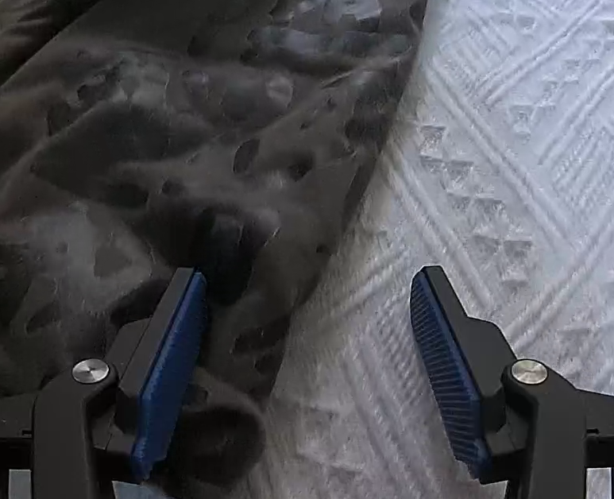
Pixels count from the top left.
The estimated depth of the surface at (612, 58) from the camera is sixteen centimetres.
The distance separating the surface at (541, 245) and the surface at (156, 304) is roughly eleven centimetres.
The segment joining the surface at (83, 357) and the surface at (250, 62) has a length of twelve centimetres.
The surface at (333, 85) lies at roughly sixteen centimetres from the camera.
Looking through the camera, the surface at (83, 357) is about eleven centimetres away.
